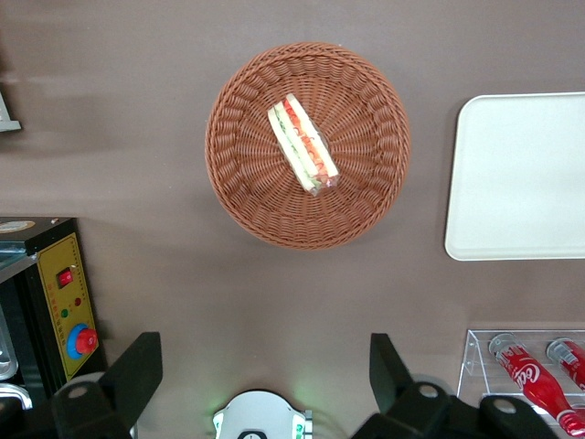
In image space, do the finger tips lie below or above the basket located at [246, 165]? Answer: Below.
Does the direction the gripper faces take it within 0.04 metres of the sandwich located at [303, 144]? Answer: Nope.
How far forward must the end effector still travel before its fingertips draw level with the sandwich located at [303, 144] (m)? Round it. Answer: ~0.32 metres.
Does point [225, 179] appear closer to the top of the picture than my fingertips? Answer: Yep.
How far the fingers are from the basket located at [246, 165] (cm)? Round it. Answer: ~43 centimetres.
